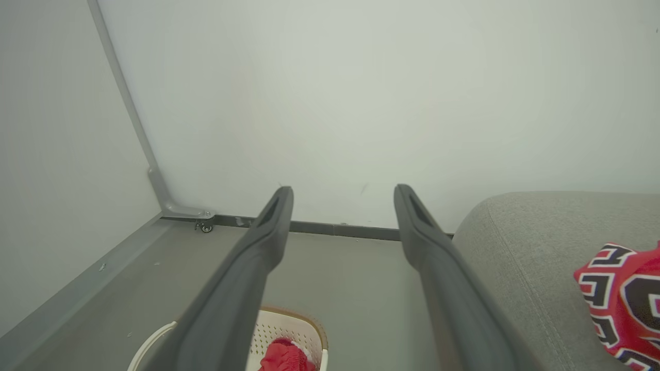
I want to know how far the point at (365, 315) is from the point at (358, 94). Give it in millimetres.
I get 593 mm.
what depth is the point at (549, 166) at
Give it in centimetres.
Roughly 65.8 cm from the viewpoint.
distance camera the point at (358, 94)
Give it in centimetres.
Maybe 67.9 cm.
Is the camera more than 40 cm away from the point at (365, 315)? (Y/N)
Y
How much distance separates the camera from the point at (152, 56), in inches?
Approximately 29.8 in.
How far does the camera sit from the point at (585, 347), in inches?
Estimated at 8.8 in.
